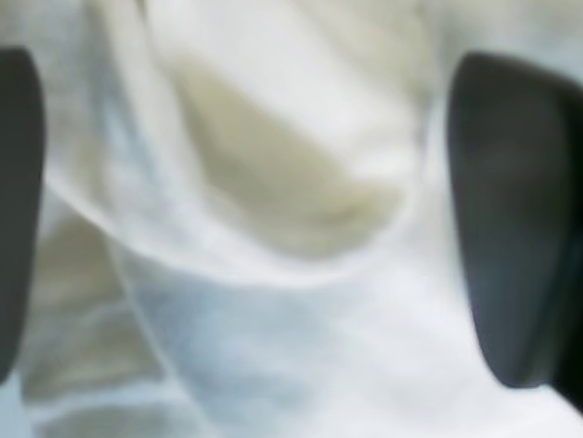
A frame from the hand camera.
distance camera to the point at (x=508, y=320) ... 9.4 centimeters
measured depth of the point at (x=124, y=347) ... 16.6 centimeters
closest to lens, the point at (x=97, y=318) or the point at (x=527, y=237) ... the point at (x=527, y=237)
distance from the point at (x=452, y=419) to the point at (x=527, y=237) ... 7.7 centimeters
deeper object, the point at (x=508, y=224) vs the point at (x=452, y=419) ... the point at (x=452, y=419)
